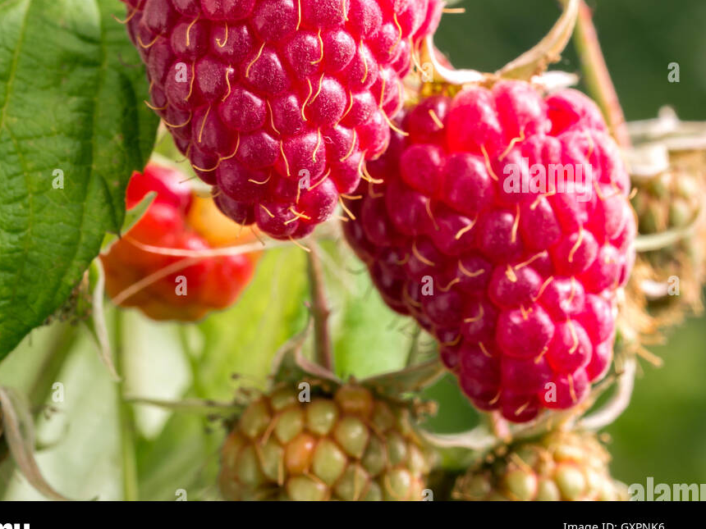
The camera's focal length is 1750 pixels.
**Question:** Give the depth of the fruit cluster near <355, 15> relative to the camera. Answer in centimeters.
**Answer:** About 10.6 cm.

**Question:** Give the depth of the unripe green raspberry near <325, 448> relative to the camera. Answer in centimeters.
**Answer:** About 12.2 cm.

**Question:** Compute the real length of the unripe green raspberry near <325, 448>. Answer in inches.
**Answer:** About 0.6 in.

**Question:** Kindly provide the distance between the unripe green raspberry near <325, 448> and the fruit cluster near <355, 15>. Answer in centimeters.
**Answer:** About 3.4 cm.

